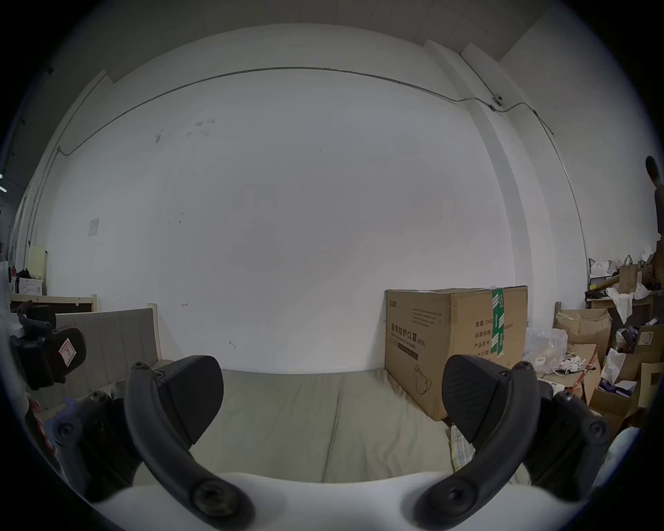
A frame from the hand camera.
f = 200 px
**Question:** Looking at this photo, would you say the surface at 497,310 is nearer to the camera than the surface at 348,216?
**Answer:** yes

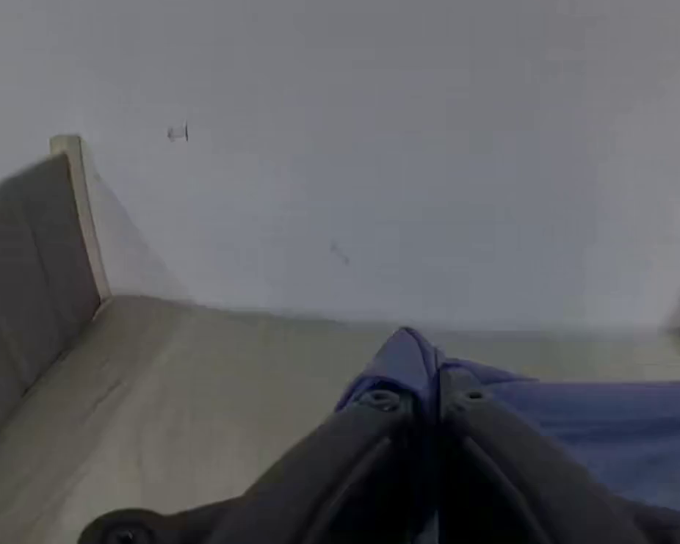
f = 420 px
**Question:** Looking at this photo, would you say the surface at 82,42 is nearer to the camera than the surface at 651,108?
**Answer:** no

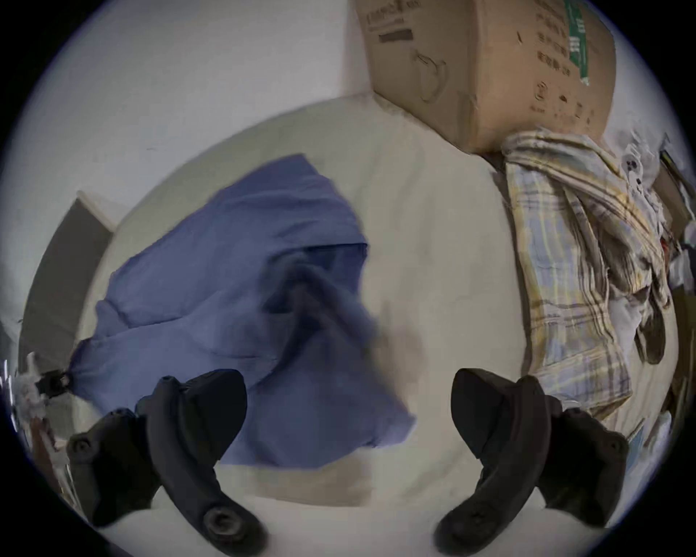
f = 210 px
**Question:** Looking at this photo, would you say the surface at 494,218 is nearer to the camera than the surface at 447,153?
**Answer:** yes

